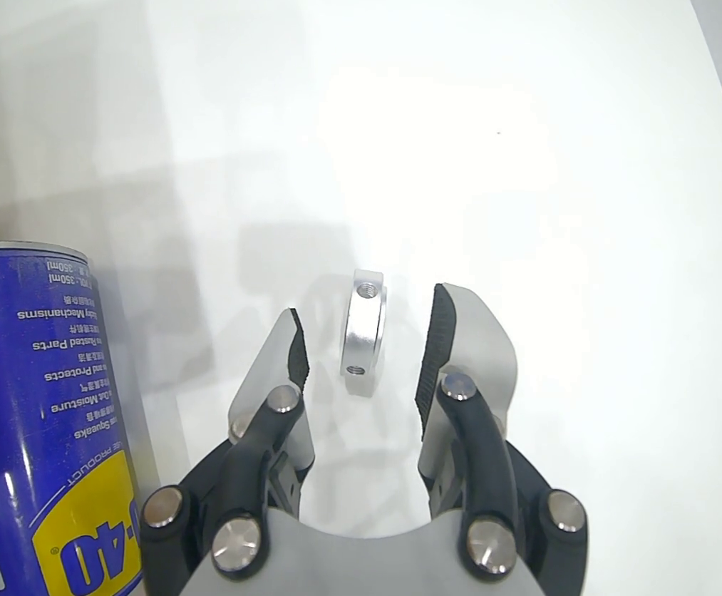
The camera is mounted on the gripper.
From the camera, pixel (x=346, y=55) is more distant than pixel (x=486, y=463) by 4.9 inches.
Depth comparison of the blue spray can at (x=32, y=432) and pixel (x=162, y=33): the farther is pixel (x=162, y=33).
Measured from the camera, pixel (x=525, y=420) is 7.3 inches away.
